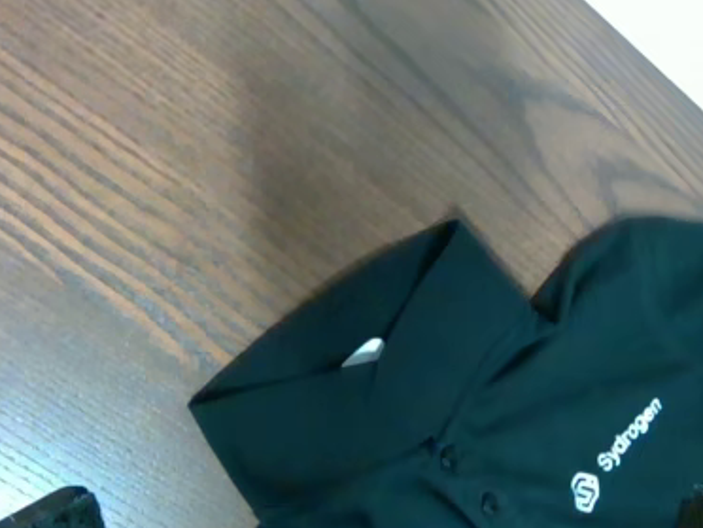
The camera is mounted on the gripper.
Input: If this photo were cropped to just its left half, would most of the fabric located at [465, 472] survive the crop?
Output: No.
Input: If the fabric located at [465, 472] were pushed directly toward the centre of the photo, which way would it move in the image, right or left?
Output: Left.
